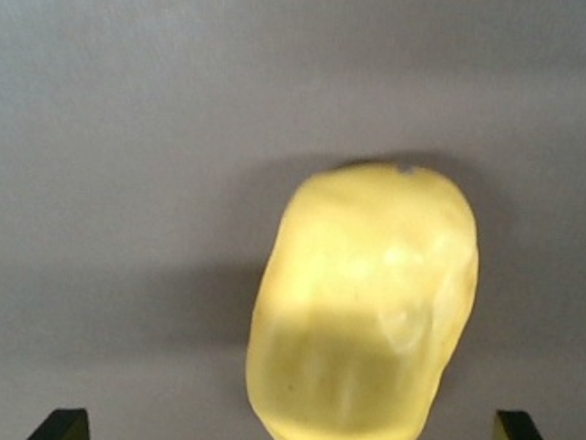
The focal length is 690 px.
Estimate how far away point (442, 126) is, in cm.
19.9
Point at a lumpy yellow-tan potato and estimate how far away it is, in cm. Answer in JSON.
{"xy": [368, 290], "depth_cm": 17.4}
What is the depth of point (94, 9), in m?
0.19
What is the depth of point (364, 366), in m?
0.18
